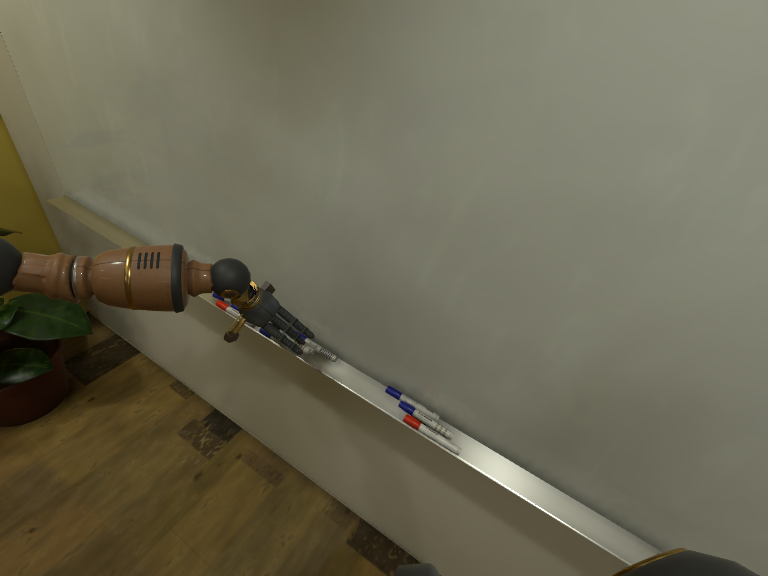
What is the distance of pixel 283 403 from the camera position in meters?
1.260

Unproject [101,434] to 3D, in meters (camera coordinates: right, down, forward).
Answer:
(-1.103, 0.572, 1.458)

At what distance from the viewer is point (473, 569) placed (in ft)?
3.699

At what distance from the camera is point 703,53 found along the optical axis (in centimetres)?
37.5

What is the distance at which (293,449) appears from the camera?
1.401 metres

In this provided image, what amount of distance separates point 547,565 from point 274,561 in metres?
0.849

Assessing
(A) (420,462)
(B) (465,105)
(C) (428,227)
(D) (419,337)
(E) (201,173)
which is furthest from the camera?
(A) (420,462)

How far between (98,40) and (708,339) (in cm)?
130.0

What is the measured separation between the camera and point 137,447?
144.0cm

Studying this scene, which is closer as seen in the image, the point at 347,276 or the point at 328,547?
the point at 347,276

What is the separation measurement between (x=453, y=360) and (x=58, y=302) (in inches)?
57.25

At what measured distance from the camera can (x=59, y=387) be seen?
4.885ft

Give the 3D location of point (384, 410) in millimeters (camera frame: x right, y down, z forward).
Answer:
(1, 281, 855)

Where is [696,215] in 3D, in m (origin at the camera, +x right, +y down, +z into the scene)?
(0.368, -0.085, 0.439)

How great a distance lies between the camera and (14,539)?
3.838 feet

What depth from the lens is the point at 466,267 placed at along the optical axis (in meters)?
0.633

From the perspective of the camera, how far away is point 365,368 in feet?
3.005

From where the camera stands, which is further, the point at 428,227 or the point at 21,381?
the point at 21,381

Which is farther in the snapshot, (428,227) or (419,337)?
(419,337)

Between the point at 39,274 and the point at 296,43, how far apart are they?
1.755ft

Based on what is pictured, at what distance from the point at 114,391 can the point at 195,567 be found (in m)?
0.829

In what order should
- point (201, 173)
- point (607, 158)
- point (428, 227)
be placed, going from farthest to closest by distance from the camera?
point (201, 173) → point (428, 227) → point (607, 158)

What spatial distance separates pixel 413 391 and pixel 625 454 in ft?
1.359
